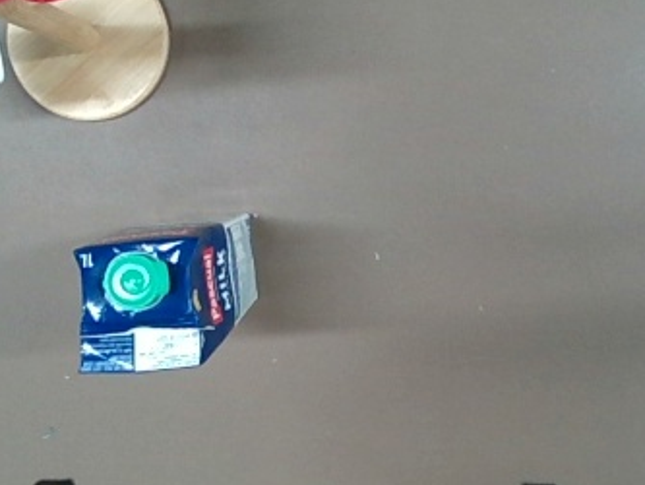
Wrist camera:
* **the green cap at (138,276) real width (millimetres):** 36
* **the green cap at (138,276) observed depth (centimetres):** 41.0
